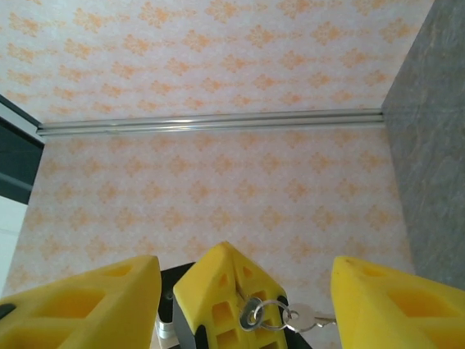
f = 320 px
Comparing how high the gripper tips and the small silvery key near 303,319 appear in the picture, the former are higher.
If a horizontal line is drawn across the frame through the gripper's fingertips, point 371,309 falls below it.
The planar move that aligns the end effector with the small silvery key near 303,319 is 1.0 in right and 2.1 in down.
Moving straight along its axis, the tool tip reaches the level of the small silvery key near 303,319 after 0.9 in.
